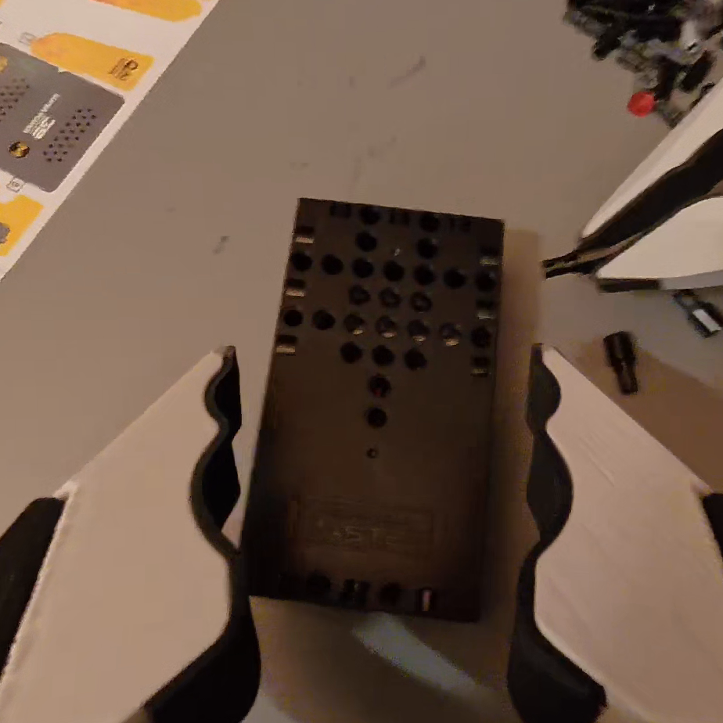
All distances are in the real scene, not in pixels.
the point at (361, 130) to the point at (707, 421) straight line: 14.1 cm
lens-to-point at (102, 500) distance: 9.0 cm
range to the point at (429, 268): 16.6 cm
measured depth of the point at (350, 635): 15.5 cm
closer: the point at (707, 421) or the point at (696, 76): the point at (707, 421)
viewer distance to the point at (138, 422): 10.7 cm
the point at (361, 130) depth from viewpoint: 21.4 cm
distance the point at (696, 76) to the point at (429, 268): 13.0 cm
